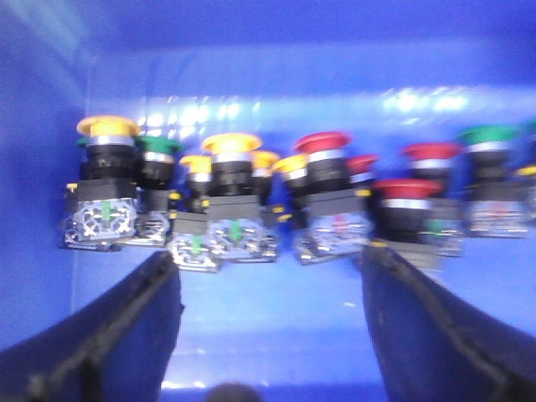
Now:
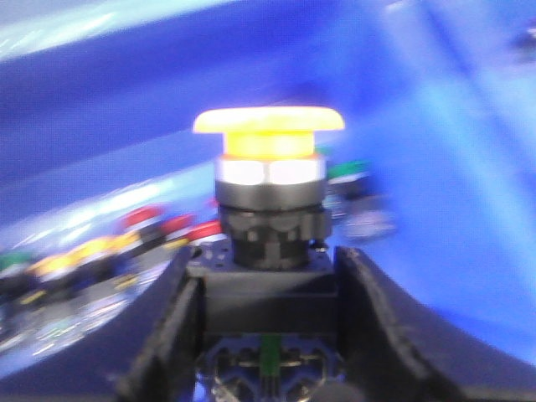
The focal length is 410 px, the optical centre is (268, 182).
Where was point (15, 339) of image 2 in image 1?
[148, 238]
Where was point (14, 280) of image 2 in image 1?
[161, 169]
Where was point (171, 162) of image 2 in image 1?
[369, 78]
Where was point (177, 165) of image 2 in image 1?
[376, 84]
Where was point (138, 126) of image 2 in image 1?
[351, 17]
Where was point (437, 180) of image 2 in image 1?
out of view
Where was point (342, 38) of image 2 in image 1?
out of view
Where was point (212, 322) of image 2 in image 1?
moved
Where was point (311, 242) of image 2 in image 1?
on the gripper
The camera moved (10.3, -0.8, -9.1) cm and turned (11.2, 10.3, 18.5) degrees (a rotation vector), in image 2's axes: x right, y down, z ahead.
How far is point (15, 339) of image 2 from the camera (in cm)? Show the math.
Same point in image 1: (148, 238)
Lens distortion: small
With the camera's turn undone = (148, 238) rotated by (-11.2, -10.3, -18.5) degrees = (96, 383)
Shift in x = 96 - 15 = 81 px
Pixels from centre = 96 - 268 = -172 px
Depth = (focal length * move right - pixels from centre * move ahead) / shift = (410 * 10.3 - (-172) * (-9.1)) / 81 = (4223 - 1565.2) / 81 = 2657.8 / 81 = 32.8 cm
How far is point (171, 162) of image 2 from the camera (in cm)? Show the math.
Same point in image 1: (369, 78)
Lens distortion: small
With the camera's turn undone = (369, 78) rotated by (-11.2, -10.3, -18.5) degrees = (269, 147)
Shift in x = 269 - 171 = 98 px
Pixels from centre = 269 - 268 = 1 px
Depth = (focal length * move right - pixels from centre * move ahead) / shift = (410 * 10.3 - 1 * (-9.1)) / 98 = (4223 - (-9.1)) / 98 = 4232.1 / 98 = 43.2 cm
